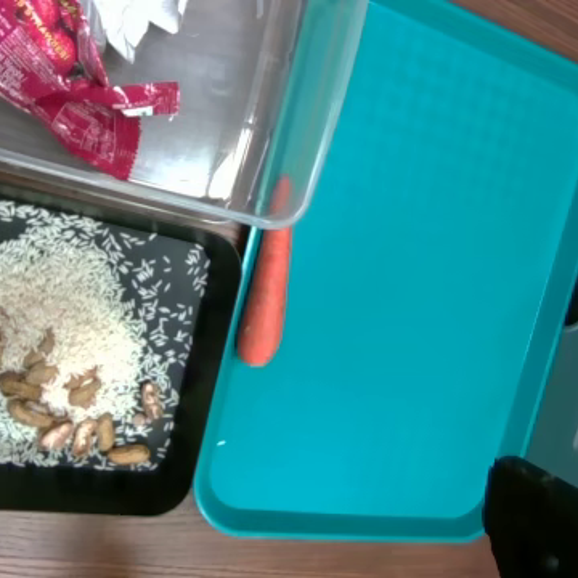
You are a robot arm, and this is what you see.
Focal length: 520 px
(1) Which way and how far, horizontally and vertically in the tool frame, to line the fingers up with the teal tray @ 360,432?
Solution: 3.8 in right, then 8.5 in down
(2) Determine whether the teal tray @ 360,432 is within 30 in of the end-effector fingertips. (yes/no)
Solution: yes
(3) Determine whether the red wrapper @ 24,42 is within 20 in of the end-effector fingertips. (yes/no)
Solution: yes
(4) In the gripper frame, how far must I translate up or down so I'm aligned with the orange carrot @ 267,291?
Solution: 3.3 in down
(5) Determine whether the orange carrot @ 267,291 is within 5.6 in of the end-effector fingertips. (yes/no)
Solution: no
